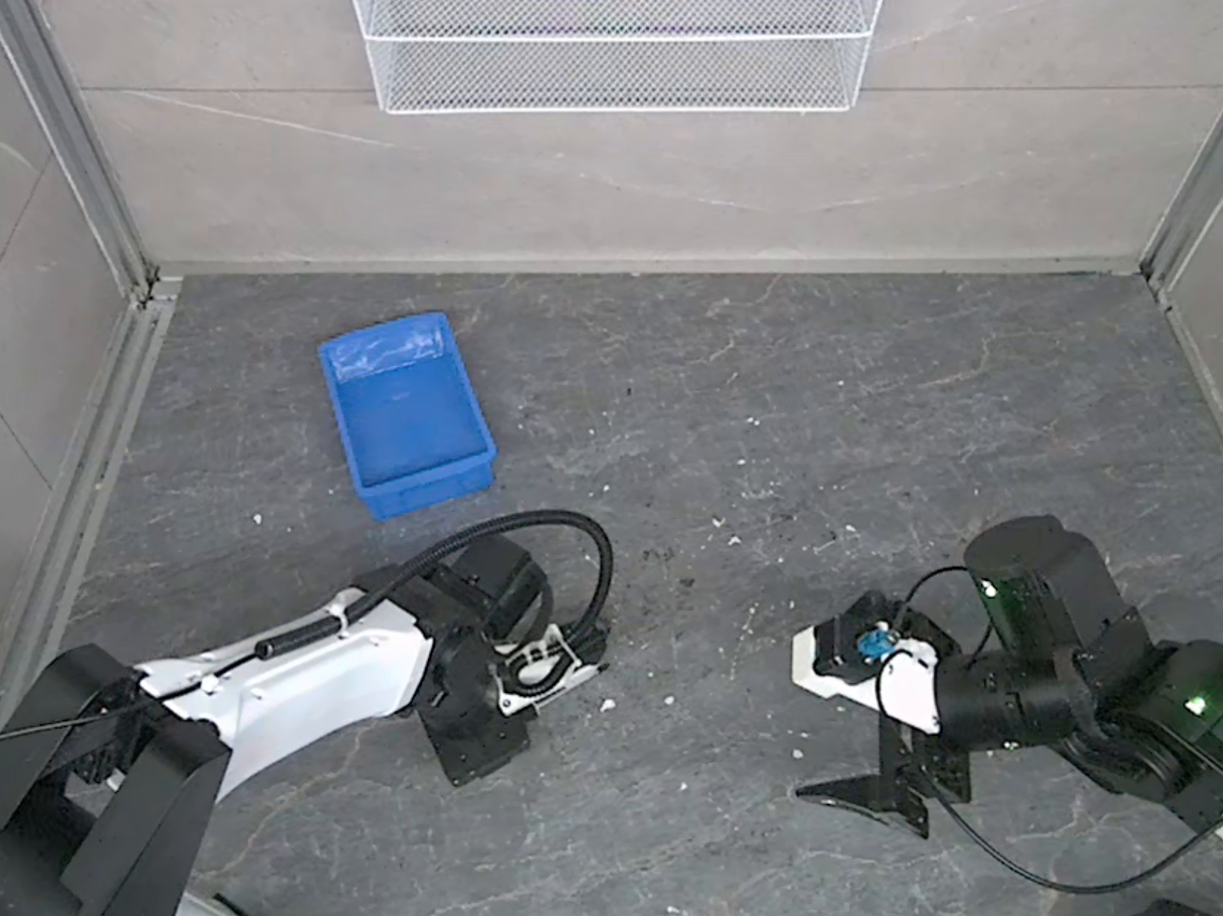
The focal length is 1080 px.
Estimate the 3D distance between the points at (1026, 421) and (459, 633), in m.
0.694
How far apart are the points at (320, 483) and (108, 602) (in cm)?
21.3
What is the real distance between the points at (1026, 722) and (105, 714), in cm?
48.5
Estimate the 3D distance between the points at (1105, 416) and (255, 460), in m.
0.869
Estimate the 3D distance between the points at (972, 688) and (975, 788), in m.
0.293
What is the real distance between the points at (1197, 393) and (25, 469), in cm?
123.7
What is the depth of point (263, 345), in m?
1.165
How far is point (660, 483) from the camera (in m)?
1.051
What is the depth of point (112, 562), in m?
0.998
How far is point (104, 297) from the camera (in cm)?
123.0
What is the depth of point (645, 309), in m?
1.199
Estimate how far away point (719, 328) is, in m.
1.183
